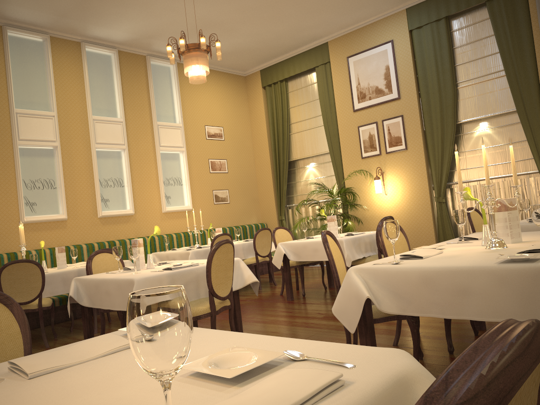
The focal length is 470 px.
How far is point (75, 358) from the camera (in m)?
1.219
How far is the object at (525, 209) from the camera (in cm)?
453.8
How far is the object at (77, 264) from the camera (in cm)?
635.3
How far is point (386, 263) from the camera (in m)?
2.502
